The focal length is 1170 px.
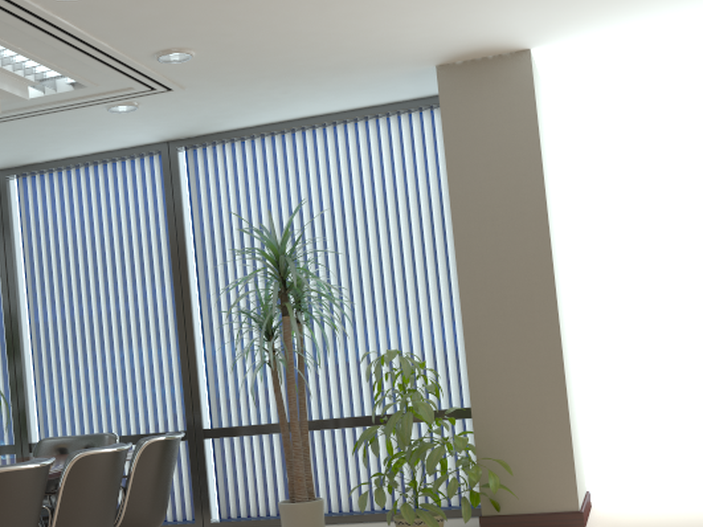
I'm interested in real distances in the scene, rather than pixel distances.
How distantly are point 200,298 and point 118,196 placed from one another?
3.59 feet

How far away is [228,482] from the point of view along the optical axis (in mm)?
8931

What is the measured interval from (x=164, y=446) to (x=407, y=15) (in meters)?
2.74

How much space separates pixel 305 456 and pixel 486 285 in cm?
174

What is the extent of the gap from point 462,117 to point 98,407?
12.4 feet

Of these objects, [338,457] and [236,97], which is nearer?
[236,97]

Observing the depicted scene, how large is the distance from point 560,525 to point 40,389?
433 cm

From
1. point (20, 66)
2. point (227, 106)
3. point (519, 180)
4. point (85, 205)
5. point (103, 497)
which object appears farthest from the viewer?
point (85, 205)

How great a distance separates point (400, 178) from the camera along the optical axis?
28.7 ft

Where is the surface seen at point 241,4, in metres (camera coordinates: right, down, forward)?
(-0.57, -1.33, 6.06)

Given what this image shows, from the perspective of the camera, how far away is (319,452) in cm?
875

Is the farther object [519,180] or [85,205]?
[85,205]

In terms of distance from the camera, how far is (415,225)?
8.71m

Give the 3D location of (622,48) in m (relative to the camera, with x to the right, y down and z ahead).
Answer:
(1.75, -1.39, 7.91)

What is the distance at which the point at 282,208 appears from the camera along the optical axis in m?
8.97

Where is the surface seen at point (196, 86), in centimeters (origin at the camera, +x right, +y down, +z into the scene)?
(-100, -114, 757)

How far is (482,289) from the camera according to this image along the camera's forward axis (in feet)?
25.0

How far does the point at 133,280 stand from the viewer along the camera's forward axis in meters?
9.25

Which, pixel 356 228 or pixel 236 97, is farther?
pixel 356 228

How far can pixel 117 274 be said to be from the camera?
9.26 m

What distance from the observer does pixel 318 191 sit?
895 centimetres

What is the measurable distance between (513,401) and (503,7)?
245 centimetres

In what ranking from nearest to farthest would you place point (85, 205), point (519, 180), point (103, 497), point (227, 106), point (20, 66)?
point (103, 497) < point (20, 66) < point (519, 180) < point (227, 106) < point (85, 205)
